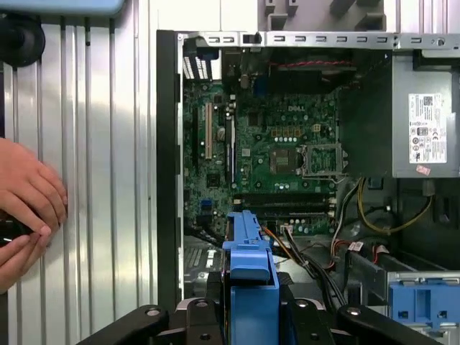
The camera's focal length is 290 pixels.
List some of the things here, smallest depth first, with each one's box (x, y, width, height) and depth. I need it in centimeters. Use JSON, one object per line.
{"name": "grey power supply unit", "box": [339, 53, 121, 125], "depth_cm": 31.5}
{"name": "grey plastic part", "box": [355, 13, 31, 19], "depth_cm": 43.9}
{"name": "green computer motherboard", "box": [183, 82, 158, 154], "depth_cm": 45.2}
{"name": "grey plastic part", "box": [257, 0, 127, 32], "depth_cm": 46.7}

